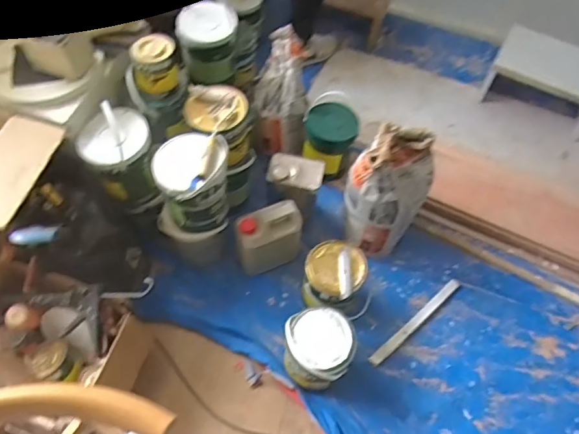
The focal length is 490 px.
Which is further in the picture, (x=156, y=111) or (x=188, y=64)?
(x=188, y=64)

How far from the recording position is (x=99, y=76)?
3.951 feet

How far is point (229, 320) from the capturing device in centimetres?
148.4

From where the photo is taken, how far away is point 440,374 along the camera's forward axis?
4.695 feet

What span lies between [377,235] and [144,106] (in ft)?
2.45

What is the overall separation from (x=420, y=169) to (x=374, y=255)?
0.975 feet

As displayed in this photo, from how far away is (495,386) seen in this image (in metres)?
1.41

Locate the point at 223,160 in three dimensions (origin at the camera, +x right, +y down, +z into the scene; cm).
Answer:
(-15.7, -13.6, 117.6)

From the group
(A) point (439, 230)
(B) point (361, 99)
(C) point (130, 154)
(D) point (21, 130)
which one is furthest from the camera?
(B) point (361, 99)

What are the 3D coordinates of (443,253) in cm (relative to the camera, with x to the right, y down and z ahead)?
(49.6, 11.8, 157.9)

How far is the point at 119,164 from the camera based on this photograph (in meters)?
1.17

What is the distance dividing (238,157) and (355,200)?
356mm

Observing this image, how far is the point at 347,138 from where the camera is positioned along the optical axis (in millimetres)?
1635

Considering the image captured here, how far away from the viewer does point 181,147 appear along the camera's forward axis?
3.887ft

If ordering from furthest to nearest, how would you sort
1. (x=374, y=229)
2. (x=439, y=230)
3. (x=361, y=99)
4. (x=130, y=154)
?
(x=361, y=99) → (x=439, y=230) → (x=374, y=229) → (x=130, y=154)

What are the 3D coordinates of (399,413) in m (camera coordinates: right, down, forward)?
(0.306, 0.544, 1.358)

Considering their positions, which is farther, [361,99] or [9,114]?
[361,99]

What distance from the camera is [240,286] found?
1.51 meters

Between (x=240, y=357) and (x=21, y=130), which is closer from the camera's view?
(x=21, y=130)

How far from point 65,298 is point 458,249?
1164 mm

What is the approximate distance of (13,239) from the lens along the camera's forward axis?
0.92 metres

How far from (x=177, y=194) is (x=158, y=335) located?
1.446ft

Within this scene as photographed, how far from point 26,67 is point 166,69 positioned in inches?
12.69
